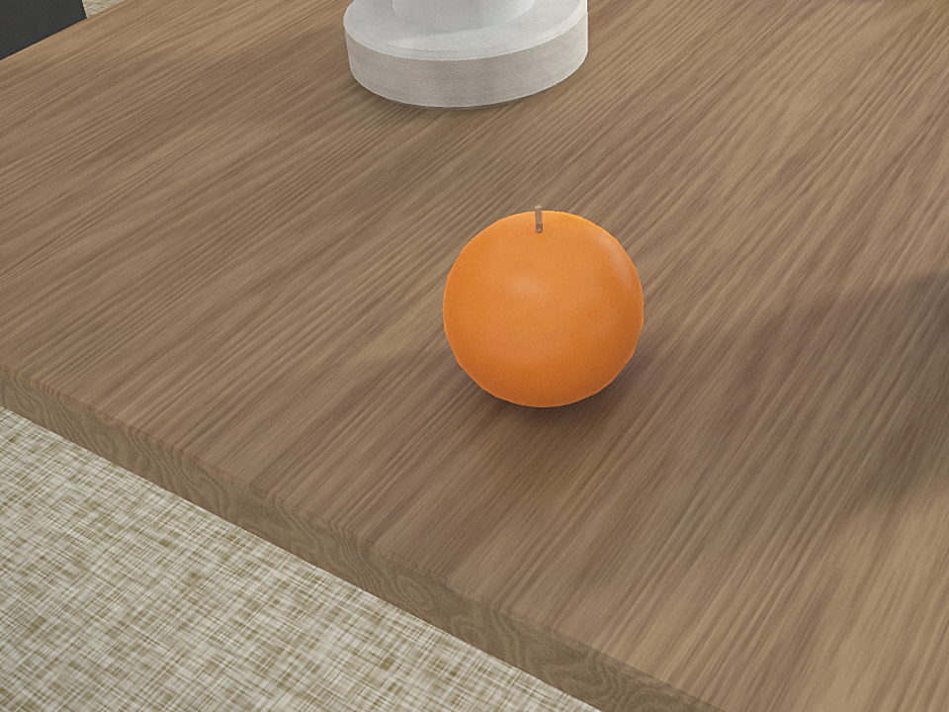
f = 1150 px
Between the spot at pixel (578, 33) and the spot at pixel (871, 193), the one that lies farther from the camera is the spot at pixel (578, 33).
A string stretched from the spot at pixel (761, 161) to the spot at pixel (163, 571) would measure 1116 mm.
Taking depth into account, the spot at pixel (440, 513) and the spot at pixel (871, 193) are 275 mm apart.
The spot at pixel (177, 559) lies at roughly 1488 mm from the camera.
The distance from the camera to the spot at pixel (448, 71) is 618 mm.
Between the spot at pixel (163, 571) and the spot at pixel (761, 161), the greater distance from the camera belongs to the spot at pixel (163, 571).
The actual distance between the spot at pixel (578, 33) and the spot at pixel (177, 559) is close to 1049 mm.
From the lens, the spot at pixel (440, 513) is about 402 mm away.
